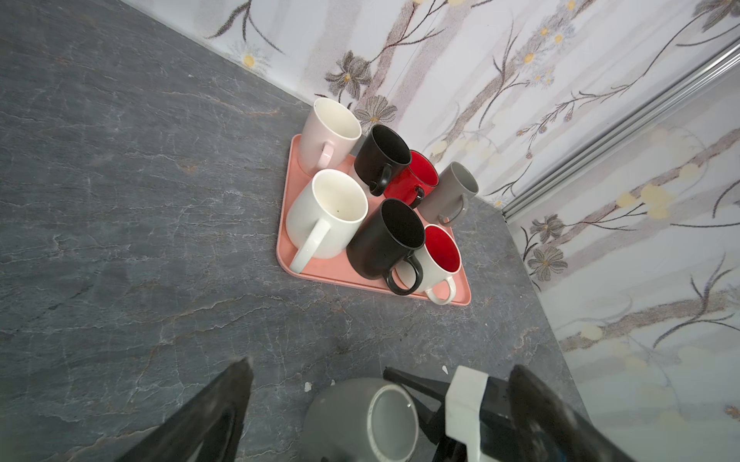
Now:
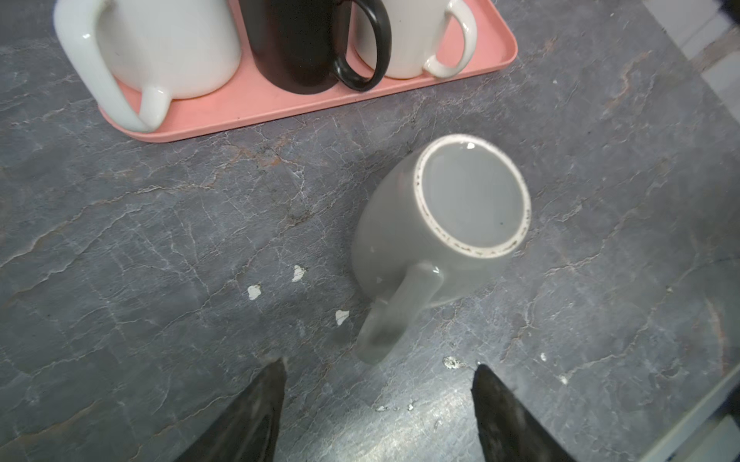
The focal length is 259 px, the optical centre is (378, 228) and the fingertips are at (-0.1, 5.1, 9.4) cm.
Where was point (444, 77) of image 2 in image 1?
[433, 302]
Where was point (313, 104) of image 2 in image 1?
[367, 287]
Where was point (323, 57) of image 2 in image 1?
[383, 268]
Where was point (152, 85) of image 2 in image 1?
[307, 249]
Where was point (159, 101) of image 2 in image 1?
[305, 257]
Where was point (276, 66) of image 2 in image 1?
[359, 260]
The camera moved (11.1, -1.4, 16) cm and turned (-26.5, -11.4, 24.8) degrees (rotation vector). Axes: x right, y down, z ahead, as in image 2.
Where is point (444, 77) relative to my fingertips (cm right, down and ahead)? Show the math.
In image 1: (433, 302)
Lens distortion: small, but non-square pixels can throw off triangulation
Estimated depth ≈ 23.6 cm
Right of the camera ≈ 6.0 cm
Down from the camera ≈ -12.9 cm
Offset = (right, down, depth) − fingertips = (6.0, -12.9, 23.6) − (-0.1, 5.1, 9.4) = (6.1, -18.0, 14.2) cm
Between the fingers? no
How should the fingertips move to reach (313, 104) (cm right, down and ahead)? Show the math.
In image 1: (367, 287)
Lens distortion: small
With the camera's turn undone = (367, 287) rotated by (26.5, 11.4, -24.8) degrees = (418, 156)
Shift in x = 418 − 313 = 105 px
Pixels from centre = 418 − 378 = 40 px
Depth = (focal length × move right − pixels from centre × move ahead) ÷ shift = (259 × 11.1 − 40 × 16) ÷ 105 = (2874.9 − 640) ÷ 105 = 2234.9 ÷ 105 = 21.3 cm
Right of the camera ≈ -5.4 cm
Down from the camera ≈ -9.5 cm
Offset = (right, down, depth) − fingertips = (-5.4, -9.5, 21.3) − (-0.1, 5.1, 9.4) = (-5.3, -14.6, 11.9) cm
Between the fingers? no
